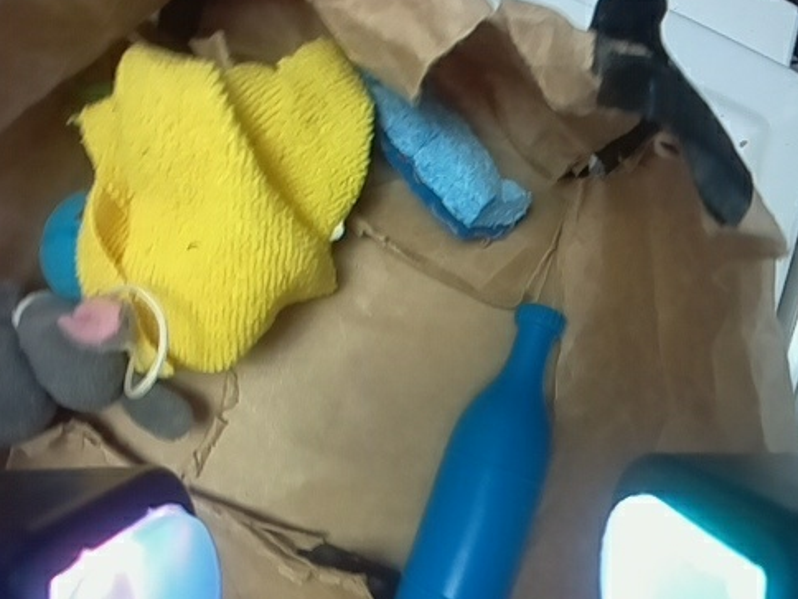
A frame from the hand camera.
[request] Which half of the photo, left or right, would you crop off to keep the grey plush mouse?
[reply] right
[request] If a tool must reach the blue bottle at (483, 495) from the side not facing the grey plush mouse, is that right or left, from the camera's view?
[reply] right
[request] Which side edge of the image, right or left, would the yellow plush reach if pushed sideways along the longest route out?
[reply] right
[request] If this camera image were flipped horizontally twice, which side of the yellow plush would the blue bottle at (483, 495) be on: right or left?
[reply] right
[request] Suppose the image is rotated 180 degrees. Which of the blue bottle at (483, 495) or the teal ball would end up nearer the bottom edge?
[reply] the teal ball
